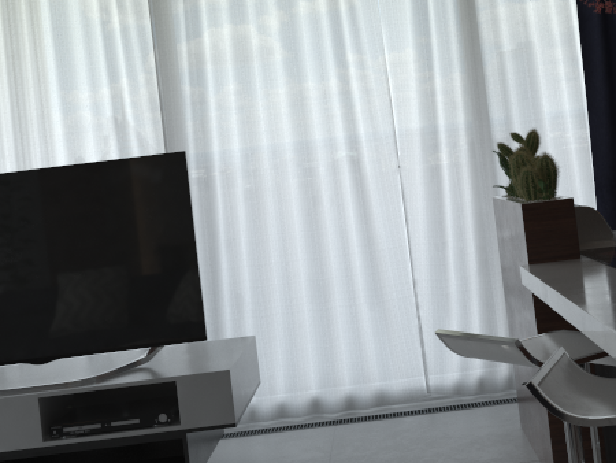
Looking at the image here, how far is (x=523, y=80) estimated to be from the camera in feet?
18.7

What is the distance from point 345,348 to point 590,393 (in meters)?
3.45

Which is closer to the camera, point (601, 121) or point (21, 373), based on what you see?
point (21, 373)

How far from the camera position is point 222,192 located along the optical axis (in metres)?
5.85

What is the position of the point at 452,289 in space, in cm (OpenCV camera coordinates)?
(69, 28, 582)

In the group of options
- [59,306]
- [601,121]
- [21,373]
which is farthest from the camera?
[601,121]

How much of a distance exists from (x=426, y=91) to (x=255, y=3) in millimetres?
928

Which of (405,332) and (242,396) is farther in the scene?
(405,332)

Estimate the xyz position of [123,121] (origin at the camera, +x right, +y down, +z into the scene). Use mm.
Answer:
(-882, -532, 5851)

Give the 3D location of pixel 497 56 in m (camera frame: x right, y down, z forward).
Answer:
(0.91, -0.84, 5.71)

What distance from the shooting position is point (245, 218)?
231 inches

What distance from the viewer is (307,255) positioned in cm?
584

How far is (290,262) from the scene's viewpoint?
583 centimetres

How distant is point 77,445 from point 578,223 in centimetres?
199

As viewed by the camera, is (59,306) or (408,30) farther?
(408,30)

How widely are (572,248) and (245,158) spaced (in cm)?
218

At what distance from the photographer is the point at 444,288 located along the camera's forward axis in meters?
5.76

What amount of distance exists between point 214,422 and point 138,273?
2.05ft

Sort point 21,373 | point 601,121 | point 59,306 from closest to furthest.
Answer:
1. point 59,306
2. point 21,373
3. point 601,121

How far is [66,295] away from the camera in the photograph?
4554mm

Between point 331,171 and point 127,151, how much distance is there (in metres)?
0.98

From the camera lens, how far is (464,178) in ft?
19.0

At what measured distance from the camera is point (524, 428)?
491 cm
